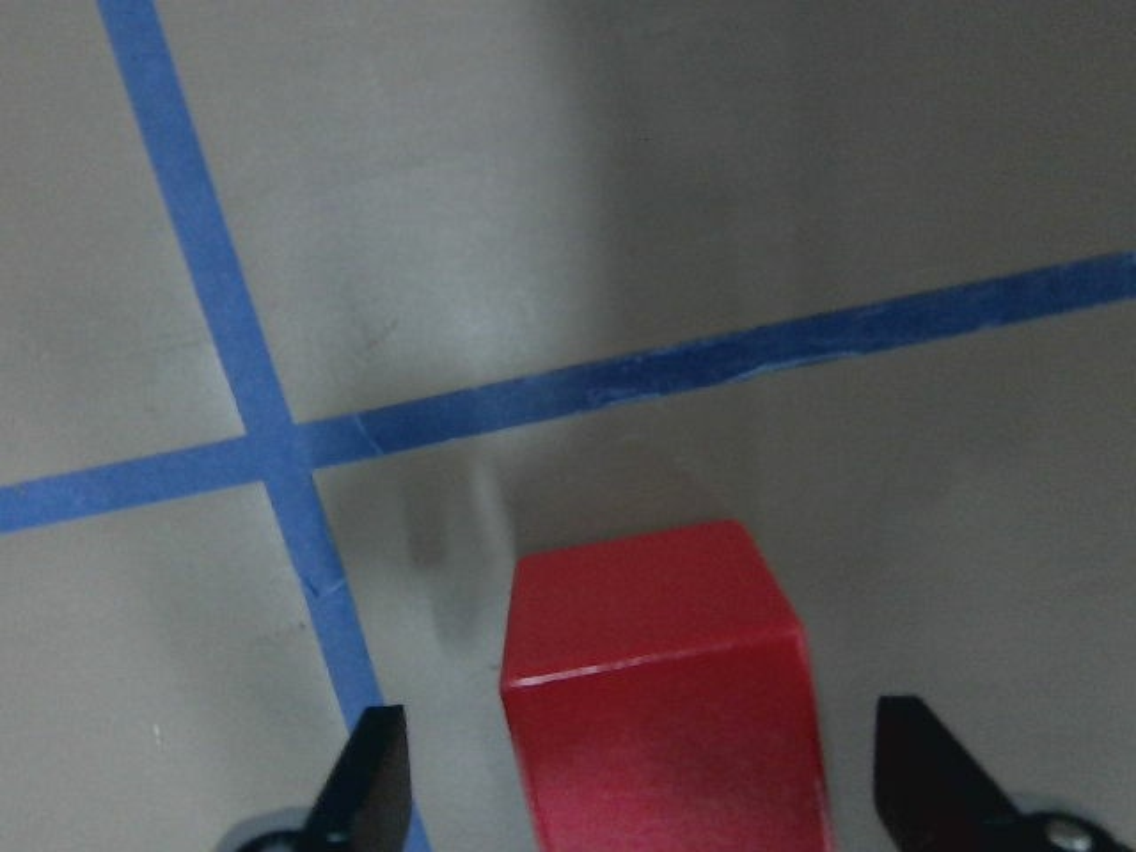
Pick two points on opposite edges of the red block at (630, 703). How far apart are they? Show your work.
True size: about 4.8 cm
Edge pixels: (508, 718), (809, 682)
Apparent size = sqrt((809 - 508)^2 + (718 - 682)^2) = 303 px
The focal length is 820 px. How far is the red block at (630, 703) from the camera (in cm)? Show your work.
Depth = focal length * true size / apparent size = 820 * 4.8 / 303 = 13.0 cm
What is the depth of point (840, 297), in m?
0.162
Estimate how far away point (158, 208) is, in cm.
15.5
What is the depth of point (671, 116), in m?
0.152
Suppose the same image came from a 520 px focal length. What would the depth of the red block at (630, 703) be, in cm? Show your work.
Depth = focal length * true size / apparent size = 520 * 4.8 / 303 = 8.2 cm
